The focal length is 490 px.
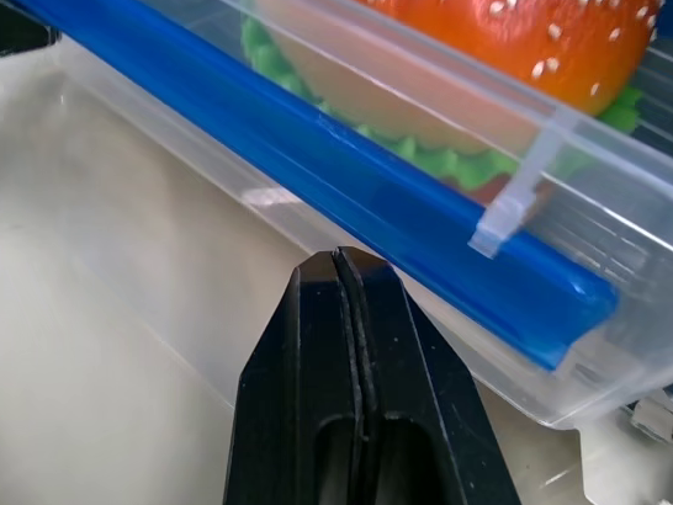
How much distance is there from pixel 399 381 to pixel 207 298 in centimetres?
12.7

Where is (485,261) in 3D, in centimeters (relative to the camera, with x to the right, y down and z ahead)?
(2.8, 0.2, 9.3)

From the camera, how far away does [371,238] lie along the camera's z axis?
0.360 ft

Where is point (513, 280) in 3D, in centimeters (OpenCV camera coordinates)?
(3.3, 0.5, 9.2)

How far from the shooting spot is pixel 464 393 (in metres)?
0.063

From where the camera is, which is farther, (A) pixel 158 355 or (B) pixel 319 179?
(A) pixel 158 355

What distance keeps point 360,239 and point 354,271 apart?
0.116 feet

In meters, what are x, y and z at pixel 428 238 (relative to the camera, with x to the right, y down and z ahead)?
(0.019, -0.003, 0.100)

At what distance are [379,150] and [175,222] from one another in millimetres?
116

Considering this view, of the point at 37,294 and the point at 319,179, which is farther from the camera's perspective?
the point at 37,294

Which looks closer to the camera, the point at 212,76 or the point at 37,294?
the point at 212,76

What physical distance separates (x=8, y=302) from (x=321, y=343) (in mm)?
153

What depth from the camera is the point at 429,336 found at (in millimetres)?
69

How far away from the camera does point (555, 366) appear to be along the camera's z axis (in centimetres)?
9.6

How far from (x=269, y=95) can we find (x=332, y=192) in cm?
2.6

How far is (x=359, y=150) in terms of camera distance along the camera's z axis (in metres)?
0.101

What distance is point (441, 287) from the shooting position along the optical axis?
0.339 feet

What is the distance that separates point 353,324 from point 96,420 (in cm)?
12.0

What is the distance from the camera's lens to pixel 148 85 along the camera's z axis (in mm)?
131

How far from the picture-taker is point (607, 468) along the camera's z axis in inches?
5.21

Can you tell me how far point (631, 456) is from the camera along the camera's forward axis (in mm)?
135
